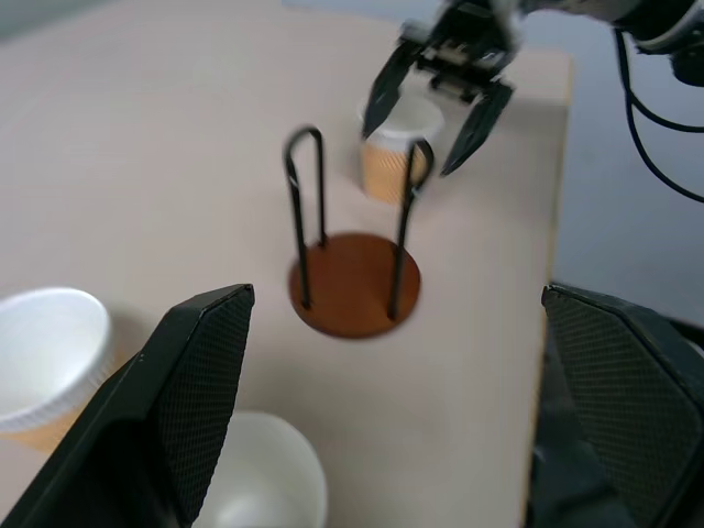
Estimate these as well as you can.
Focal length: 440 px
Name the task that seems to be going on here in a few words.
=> Robot arms handling tabletop cups
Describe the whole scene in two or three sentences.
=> A pale tabletop holds paper cups, a white rounded item and a round brown wooden base with two black wire loops standing up from it. Black gripper fingers frame the bottom of the view, and another robot gripper reaches in from the top right. A plain blue-grey surface lies beyond the table's edge.
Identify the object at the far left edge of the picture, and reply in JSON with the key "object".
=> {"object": "paper cup"}
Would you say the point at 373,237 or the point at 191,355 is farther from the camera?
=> The point at 373,237.
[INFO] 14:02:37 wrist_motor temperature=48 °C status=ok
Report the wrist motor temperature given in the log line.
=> The wrist motor temperature is 48 °C.
